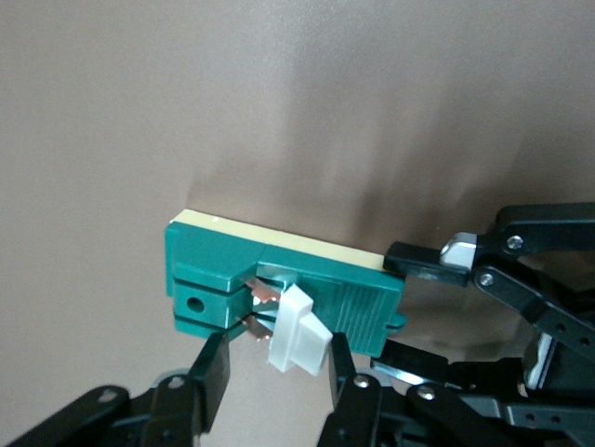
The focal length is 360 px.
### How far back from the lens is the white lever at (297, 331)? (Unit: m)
around 0.150 metres

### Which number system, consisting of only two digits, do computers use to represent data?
The binary system

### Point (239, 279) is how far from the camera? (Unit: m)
around 0.157 metres

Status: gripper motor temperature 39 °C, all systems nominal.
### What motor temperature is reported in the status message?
The reported gripper motor temperature is 39 °C.

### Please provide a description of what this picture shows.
Black mechanical gripper fingers surround a green plastic device with a cream edge, copper-coloured metal parts and a white protruding piece, against a plain greyish-beige surface.

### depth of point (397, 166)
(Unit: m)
around 0.165 metres

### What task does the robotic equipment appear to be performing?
Handling an electrical component

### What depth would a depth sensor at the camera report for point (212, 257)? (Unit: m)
around 0.160 metres

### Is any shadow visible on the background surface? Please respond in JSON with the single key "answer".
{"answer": "yes"}

